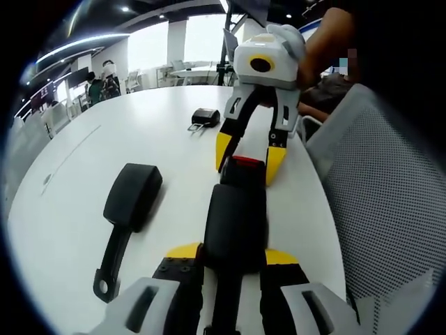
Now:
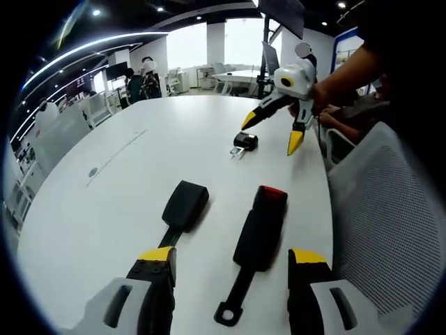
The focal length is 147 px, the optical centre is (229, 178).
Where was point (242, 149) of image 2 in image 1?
[201, 125]
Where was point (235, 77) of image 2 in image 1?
[195, 72]
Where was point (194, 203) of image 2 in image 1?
[140, 190]
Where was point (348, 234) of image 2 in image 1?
[346, 204]
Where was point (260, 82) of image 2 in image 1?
[221, 69]
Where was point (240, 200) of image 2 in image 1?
[204, 180]
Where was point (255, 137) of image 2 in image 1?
[216, 111]
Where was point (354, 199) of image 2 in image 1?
[343, 165]
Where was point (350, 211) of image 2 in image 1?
[341, 179]
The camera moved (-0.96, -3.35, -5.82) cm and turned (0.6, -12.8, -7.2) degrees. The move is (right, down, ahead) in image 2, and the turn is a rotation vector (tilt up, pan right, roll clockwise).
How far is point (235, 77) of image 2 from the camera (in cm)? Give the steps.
Same point in image 1: (195, 72)
Lens distortion: too large to triangulate
Depth ≈ 152.8 cm
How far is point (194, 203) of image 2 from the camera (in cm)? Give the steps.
Same point in image 1: (140, 190)
Lens distortion: too large to triangulate
Depth ≈ 20.5 cm
